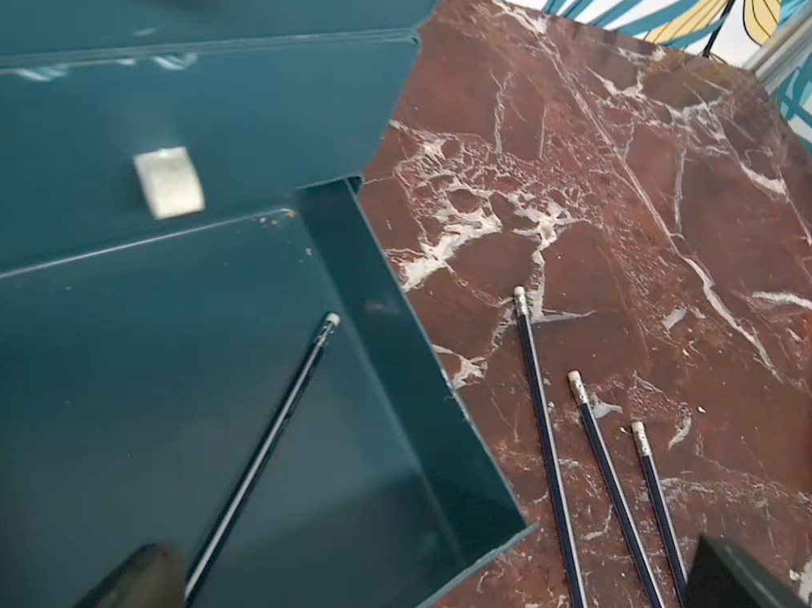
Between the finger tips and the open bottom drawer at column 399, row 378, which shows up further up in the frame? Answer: The open bottom drawer at column 399, row 378.
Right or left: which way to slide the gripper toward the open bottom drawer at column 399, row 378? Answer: Left.
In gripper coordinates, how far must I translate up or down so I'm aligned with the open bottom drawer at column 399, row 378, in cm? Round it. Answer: 8 cm down.
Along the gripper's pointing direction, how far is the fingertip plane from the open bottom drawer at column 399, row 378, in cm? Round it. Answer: 15 cm.
